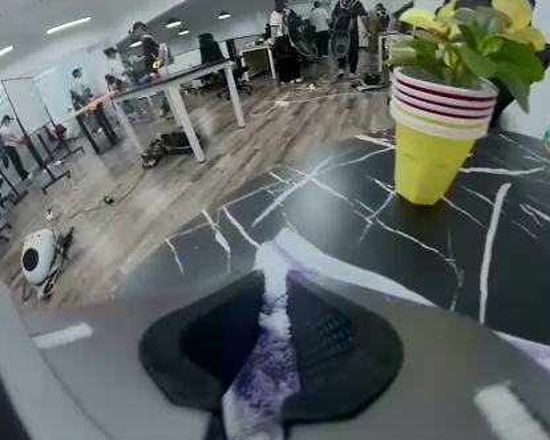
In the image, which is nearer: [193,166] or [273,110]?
[193,166]

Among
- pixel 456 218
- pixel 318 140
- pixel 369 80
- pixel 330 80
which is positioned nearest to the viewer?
pixel 456 218

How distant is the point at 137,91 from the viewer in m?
1.31

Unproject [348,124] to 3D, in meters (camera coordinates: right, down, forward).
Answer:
(0.722, -0.903, 1.710)

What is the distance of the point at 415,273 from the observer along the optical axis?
0.12 meters

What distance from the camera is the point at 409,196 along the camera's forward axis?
0.511 feet

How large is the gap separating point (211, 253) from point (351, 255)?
0.365 feet

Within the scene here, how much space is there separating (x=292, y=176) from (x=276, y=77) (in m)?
4.31

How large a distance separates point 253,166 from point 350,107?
144.8 centimetres

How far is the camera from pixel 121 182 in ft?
5.73

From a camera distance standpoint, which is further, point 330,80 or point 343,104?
point 330,80

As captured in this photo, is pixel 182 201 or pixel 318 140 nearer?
pixel 182 201

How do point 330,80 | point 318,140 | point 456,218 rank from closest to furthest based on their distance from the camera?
point 456,218 → point 318,140 → point 330,80

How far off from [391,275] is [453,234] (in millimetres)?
67

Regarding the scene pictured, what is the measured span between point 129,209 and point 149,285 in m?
1.67

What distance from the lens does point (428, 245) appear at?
13.3cm

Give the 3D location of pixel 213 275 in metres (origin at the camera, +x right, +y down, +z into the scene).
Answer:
(-0.048, 0.044, 0.155)

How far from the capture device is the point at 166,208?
1.37 m

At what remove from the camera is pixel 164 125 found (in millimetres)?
2599

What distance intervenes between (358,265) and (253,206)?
0.11 metres

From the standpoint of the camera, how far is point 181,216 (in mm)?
1287

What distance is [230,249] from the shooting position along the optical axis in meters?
0.17

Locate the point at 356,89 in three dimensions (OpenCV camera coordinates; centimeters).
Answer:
(120.9, -184.9, 237.3)
